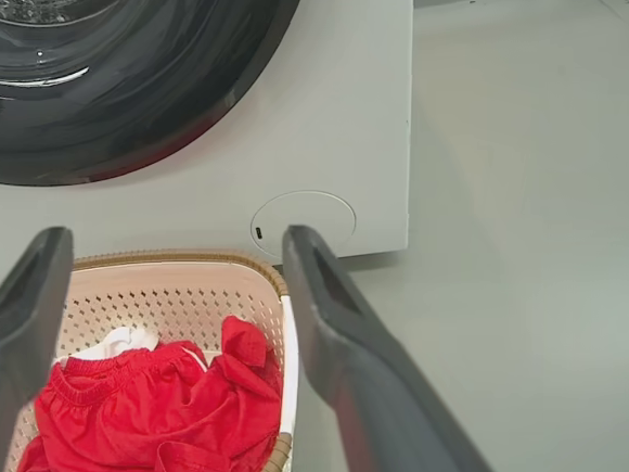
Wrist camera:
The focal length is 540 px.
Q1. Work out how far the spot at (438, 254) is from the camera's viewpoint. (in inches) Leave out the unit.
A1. 26.2

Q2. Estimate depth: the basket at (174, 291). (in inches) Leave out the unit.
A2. 20.2

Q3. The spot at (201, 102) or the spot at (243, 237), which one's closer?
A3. spot at (201, 102)

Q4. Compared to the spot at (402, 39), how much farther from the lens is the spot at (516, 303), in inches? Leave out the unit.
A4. 6.4

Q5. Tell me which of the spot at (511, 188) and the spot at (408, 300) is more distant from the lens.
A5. spot at (511, 188)

